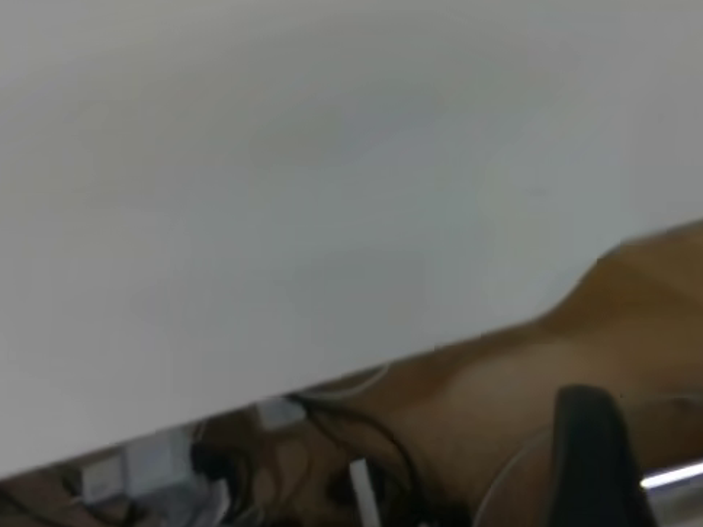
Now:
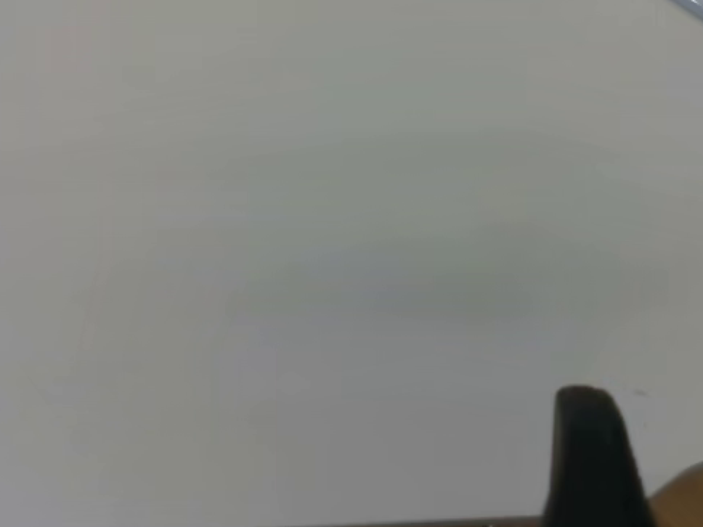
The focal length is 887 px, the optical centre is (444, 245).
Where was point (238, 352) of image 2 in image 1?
[112, 248]
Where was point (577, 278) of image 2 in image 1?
[456, 84]
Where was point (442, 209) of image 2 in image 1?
[293, 37]
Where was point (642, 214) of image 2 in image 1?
out of view
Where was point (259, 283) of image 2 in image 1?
[112, 167]
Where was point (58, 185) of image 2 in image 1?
out of view
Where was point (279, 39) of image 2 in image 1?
out of view
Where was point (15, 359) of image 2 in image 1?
out of view
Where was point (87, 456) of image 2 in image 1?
out of view
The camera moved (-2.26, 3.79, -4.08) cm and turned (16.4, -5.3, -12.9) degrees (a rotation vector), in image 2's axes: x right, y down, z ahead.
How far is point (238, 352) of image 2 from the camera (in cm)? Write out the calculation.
In image 1: (112, 248)
Lens distortion: small
Corrected for the turn = (112, 248) rotated by (-16.4, 5.3, 12.9) degrees = (173, 436)
Shift in y = 436 − 352 = 84 px
Pixels from centre = 436 − 245 = 191 px
Depth = (focal length × move down − pixels from centre × move ahead) ÷ shift = (887 × 3.79 − 191 × (-4.08)) ÷ 84 = (3361.73 − (-779.28)) ÷ 84 = 4141.01 ÷ 84 = 49.3 cm
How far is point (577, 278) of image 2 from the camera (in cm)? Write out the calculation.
In image 1: (456, 84)
Lens distortion: small
Corrected for the turn = (456, 84) rotated by (-16.4, 5.3, 12.9) degrees = (545, 354)
Shift in y = 354 − 278 = 76 px
Pixels from centre = 354 − 245 = 109 px
Depth = (focal length × move down − pixels from centre × move ahead) ÷ shift = (887 × 3.79 − 109 × (-4.08)) ÷ 76 = (3361.73 − (-444.72)) ÷ 76 = 3806.45 ÷ 76 = 50.1 cm
